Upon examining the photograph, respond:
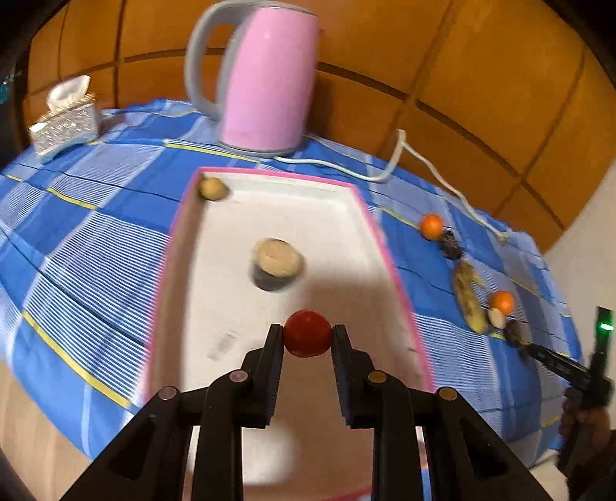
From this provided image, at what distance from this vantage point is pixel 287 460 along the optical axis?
11.6 cm

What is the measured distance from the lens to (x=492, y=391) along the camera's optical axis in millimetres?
184

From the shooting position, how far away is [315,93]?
0.39 meters

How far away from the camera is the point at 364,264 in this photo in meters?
0.24

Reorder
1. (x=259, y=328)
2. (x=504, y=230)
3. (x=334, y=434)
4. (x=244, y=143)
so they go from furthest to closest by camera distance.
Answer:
1. (x=504, y=230)
2. (x=244, y=143)
3. (x=259, y=328)
4. (x=334, y=434)

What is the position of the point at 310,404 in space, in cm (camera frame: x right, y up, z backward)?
(0.3, -9.4, -14.4)

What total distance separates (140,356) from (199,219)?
0.14 meters

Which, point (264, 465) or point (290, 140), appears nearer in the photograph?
point (264, 465)

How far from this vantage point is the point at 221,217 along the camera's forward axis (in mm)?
229

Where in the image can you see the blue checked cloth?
[89, 247]

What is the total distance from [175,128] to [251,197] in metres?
0.28

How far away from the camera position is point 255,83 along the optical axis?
9.08 inches

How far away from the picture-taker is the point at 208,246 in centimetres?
20.3

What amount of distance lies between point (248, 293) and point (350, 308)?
88 millimetres

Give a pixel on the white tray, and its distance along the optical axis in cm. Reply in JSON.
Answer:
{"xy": [239, 308], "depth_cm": 17.5}

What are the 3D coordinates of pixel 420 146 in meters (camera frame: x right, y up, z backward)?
(0.259, 0.276, -0.440)

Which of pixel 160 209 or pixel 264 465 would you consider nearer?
pixel 264 465

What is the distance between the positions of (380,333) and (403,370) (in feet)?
0.13

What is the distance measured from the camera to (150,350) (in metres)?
0.11

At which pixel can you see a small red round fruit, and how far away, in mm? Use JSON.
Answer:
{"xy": [308, 333], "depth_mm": 115}
